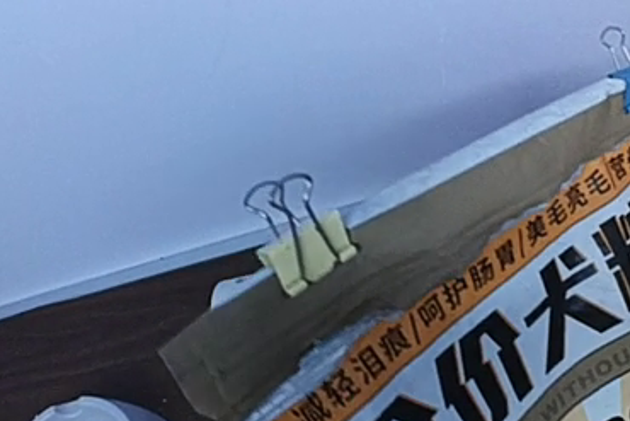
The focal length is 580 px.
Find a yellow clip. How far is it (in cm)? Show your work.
Location: (324, 242)
Endpoints: (277, 272), (349, 233)
Size in pixels = √((349 − 277)² + (272 − 233)²) = 82 px
Physical size ≈ 2.4 cm
Depth = focal length × physical size / size in pixels = 580 × 2.4 / 82 = 17.0 cm
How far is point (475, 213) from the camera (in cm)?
18.2
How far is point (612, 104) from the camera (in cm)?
20.4
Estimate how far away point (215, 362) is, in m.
0.152
